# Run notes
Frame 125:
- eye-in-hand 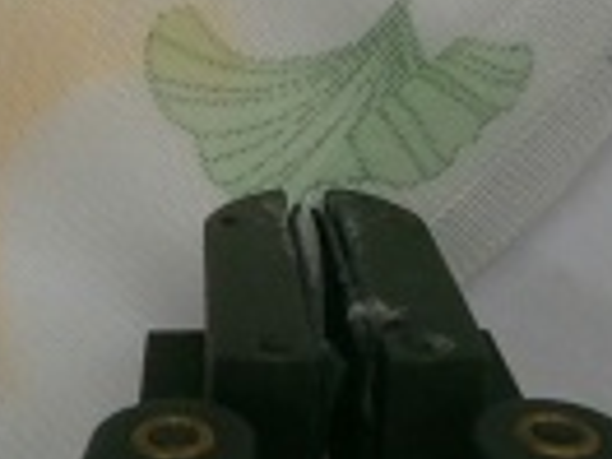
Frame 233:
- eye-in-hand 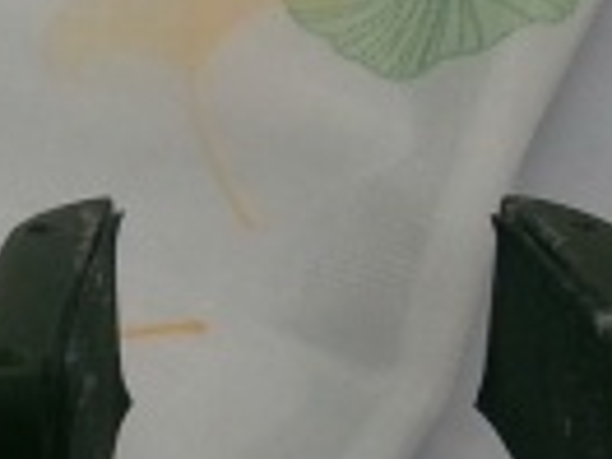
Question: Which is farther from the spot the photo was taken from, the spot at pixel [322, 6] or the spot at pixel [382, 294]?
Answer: the spot at pixel [322, 6]

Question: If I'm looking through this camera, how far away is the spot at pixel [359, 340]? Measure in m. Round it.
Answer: 0.16 metres

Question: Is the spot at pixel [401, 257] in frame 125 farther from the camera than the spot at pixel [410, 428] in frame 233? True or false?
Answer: false

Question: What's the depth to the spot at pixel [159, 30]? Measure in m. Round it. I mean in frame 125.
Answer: 0.13 metres

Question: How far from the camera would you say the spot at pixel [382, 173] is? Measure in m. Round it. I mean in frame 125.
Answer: 0.12 metres

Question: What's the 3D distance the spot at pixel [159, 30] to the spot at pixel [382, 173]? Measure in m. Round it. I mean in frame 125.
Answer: 0.03 metres

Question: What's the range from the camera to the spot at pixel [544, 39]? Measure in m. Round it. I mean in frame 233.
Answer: 0.18 metres

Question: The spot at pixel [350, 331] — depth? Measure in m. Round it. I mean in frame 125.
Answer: 0.08 metres

